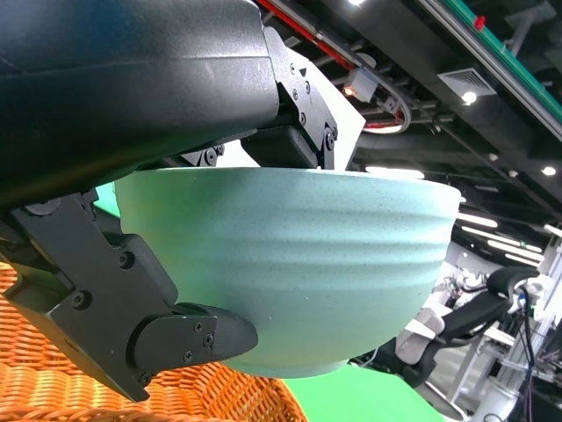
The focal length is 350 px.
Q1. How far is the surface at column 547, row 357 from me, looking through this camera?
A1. 224.7 cm

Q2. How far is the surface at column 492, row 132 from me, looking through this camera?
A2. 433.3 cm

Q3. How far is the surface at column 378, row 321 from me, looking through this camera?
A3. 16.8 cm

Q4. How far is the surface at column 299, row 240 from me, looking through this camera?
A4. 14.0 cm

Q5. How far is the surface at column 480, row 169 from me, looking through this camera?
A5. 552.0 cm

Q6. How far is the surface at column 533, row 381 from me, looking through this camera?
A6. 226.1 cm

